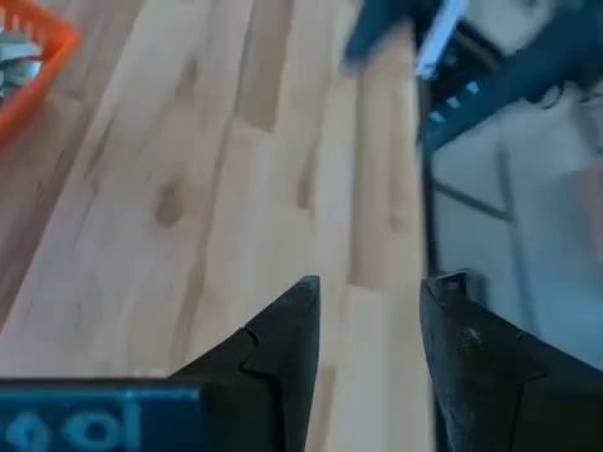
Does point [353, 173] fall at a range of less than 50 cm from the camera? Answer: yes
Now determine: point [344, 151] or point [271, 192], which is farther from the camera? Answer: point [344, 151]
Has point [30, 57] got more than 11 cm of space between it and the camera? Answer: yes
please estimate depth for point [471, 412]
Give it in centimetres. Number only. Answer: 7.2
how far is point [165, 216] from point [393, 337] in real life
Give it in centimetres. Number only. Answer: 20.7
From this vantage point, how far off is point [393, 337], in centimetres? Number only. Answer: 34.2
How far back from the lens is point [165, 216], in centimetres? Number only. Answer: 28.8
